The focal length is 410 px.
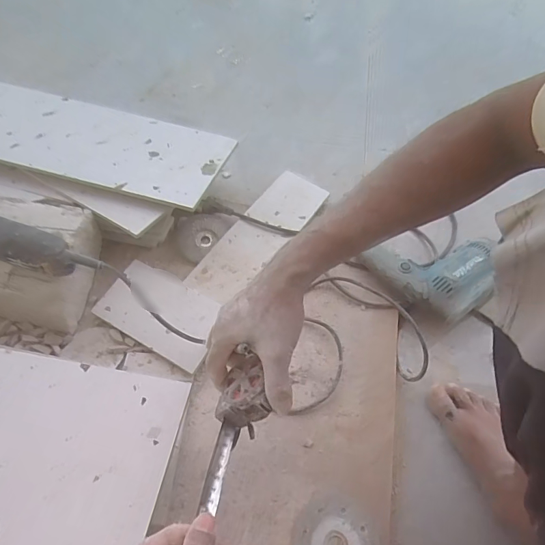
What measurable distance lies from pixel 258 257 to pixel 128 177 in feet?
0.797

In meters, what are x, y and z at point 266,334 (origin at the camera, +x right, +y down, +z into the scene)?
(-0.005, 0.055, 0.364)

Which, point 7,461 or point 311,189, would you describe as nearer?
point 7,461

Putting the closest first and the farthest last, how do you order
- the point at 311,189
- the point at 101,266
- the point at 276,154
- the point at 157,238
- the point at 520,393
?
the point at 520,393, the point at 101,266, the point at 157,238, the point at 311,189, the point at 276,154

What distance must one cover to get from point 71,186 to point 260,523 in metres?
0.555

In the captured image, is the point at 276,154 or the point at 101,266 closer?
the point at 101,266

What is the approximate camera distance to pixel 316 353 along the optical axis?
611 millimetres

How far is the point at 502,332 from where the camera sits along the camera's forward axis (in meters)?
0.301

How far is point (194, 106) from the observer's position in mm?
924

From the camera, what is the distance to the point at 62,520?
401mm

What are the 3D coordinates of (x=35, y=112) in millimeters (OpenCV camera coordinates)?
(-427, -289, 745)

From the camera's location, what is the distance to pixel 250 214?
0.728 meters

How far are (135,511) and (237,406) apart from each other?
15.3 cm

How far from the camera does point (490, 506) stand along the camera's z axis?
50.7cm

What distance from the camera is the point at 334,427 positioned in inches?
21.98

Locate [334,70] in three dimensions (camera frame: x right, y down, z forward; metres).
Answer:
(0.187, -0.612, 1.247)

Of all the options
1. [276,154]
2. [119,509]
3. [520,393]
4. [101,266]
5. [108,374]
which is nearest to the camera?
[520,393]

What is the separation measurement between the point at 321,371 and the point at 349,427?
0.085 meters

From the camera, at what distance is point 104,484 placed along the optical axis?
1.370 ft

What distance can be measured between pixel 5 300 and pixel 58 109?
39.2 centimetres

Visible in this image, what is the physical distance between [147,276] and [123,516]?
335mm

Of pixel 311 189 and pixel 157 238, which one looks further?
pixel 311 189

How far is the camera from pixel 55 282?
567mm
